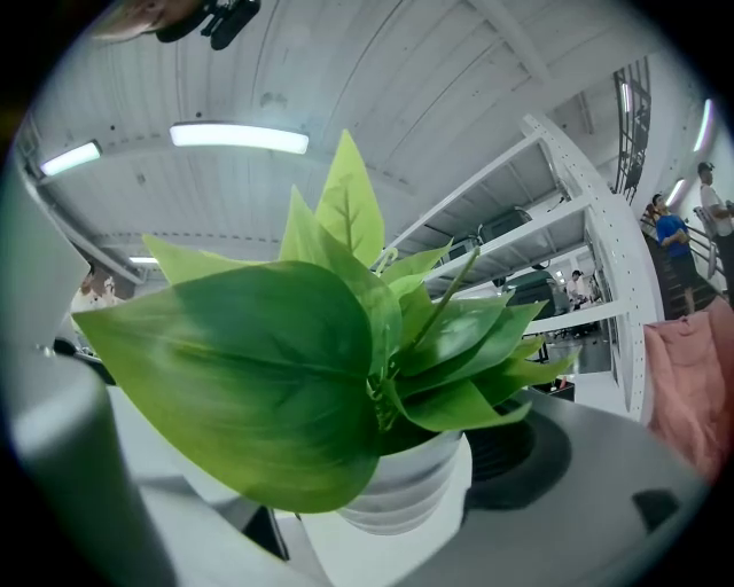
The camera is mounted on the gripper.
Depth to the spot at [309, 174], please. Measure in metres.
approximately 1.828 m
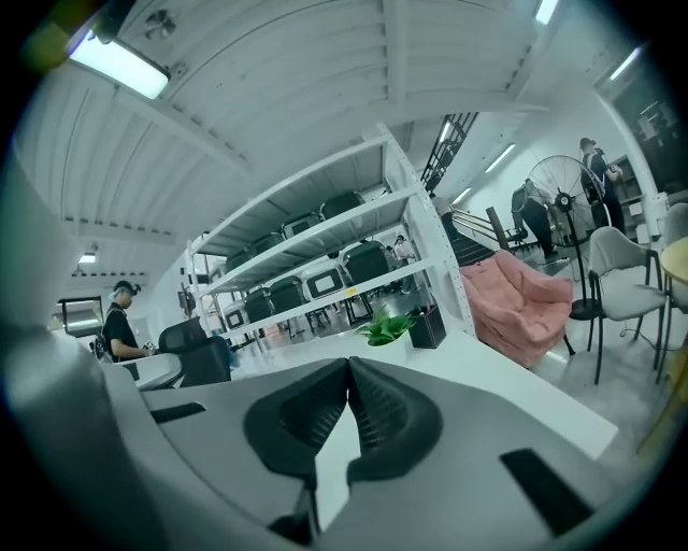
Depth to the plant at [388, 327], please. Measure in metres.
approximately 0.462 m
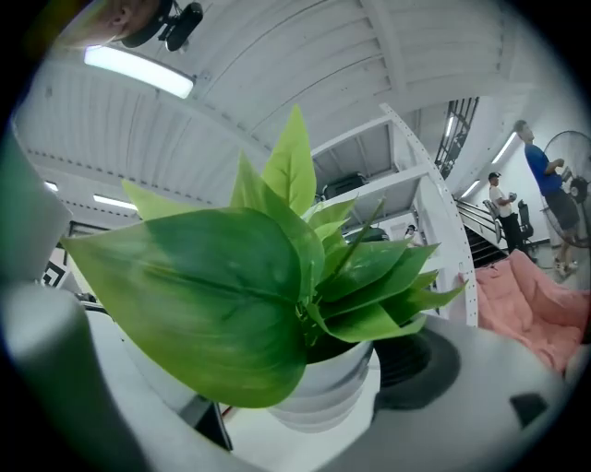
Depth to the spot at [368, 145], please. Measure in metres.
approximately 0.870 m
